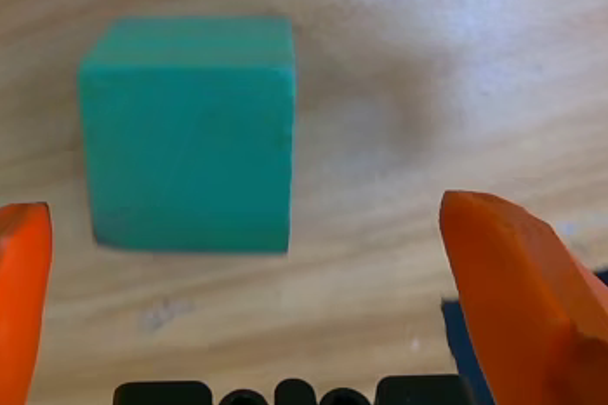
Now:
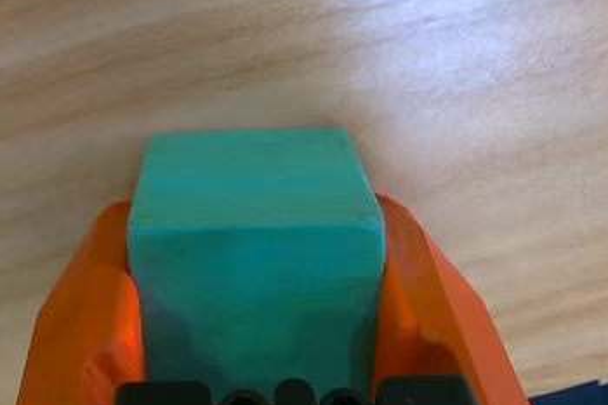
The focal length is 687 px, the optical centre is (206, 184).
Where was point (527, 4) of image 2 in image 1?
out of view
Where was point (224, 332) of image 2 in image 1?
[150, 195]
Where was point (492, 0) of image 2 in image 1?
out of view
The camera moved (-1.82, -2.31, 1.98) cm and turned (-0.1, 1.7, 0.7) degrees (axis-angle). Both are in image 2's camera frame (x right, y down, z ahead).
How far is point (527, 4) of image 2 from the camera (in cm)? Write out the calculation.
Same point in image 1: out of view, so can't triangulate
Depth ≈ 12.8 cm
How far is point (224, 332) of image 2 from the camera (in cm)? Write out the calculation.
Same point in image 1: (150, 195)
Lens distortion: small
Corrected for the turn = (150, 195) rotated by (0.1, -1.7, -0.7) degrees = (130, 195)
Disparity in y = 195 - 332 = -137 px
Pixels from centre = 195 - 184 = 11 px
Depth = (focal length × move down - pixels from centre × move ahead) / disparity = (687 × (-2.31) - 11 × 1.98) / (-137) = (-1586.97 - 21.78) / (-137) = -1608.75 / (-137) = 11.7 cm
